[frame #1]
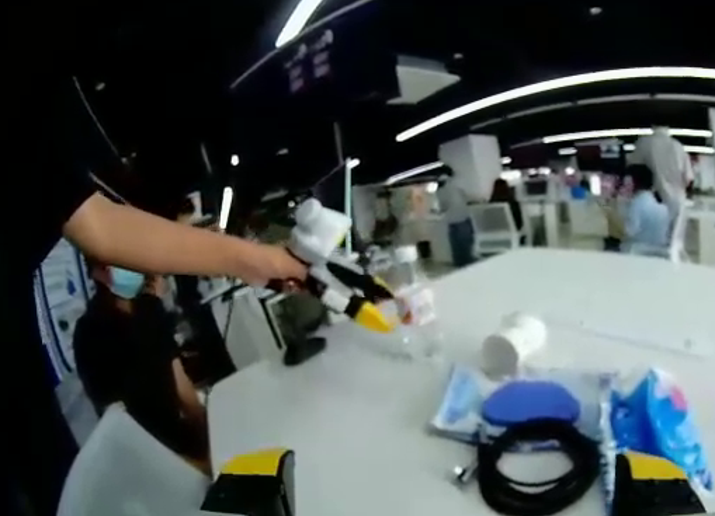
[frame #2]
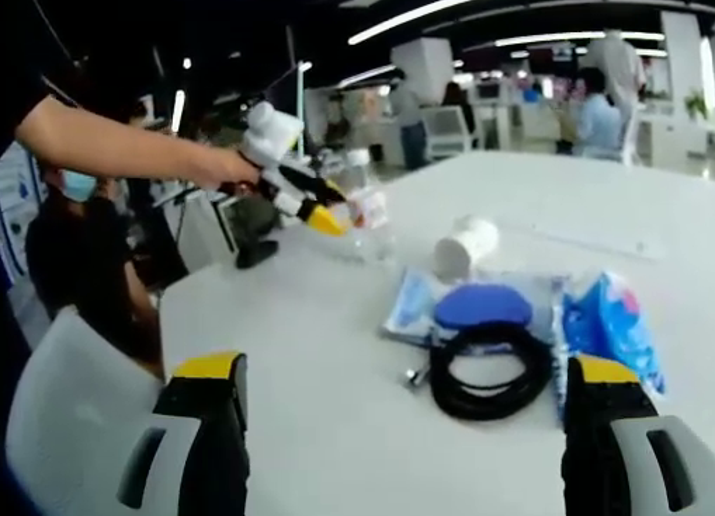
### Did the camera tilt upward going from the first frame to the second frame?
No.

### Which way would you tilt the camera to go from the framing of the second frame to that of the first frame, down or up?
Up.

